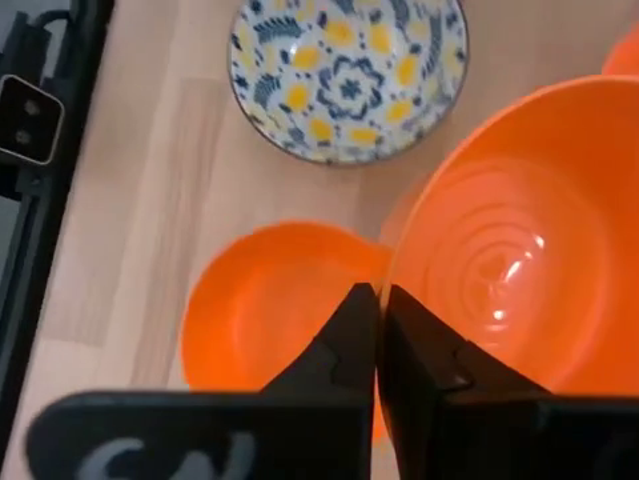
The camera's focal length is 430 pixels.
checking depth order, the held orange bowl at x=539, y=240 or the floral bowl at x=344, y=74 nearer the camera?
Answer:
The held orange bowl.
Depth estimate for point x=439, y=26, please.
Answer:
Approximately 227 millimeters.
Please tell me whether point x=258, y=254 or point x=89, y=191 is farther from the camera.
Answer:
Point x=89, y=191.
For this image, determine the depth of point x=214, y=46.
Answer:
Approximately 295 millimeters.
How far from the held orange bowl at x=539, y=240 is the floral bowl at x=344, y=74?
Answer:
Approximately 172 millimeters.
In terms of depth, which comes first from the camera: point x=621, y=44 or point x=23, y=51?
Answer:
Point x=621, y=44.
